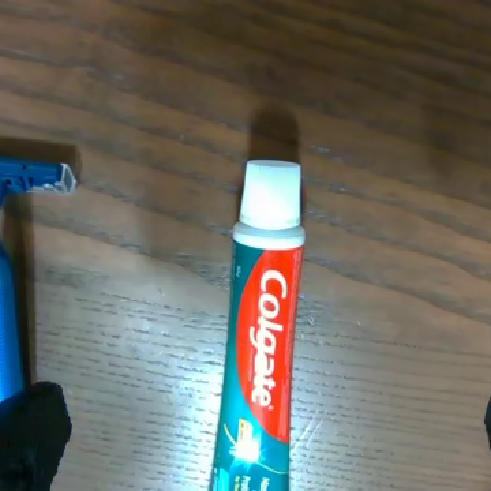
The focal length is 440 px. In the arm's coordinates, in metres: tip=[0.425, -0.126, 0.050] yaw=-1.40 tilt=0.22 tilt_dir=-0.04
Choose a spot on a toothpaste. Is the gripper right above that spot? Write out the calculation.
Toothpaste: pixel (266, 328)
Going straight down, the gripper lands at: (257, 329)
Offset right in the image ≈ 0.003 m
Offset up in the image ≈ 0.000 m
Image right, in the arm's axes = (cos(yaw), sin(yaw)) = (cos(-1.40), sin(-1.40)) = (0.170, -0.985)
Image up, in the arm's axes = (-sin(yaw), cos(yaw)) = (0.985, 0.170)
Move = offset right · image right + offset up · image up = 0.003 · (0.170, -0.985) + 0.000 · (0.985, 0.170) = (0.001, -0.003) m
Goal = tip + move = (0.425, -0.126) + (0.001, -0.003) = (0.426, -0.129) m
Distance to move = √(0.001² + (-0.003)²) = 0.003 m
Lined up (within 0.02 m)? 0.003 < 0.02, so yes
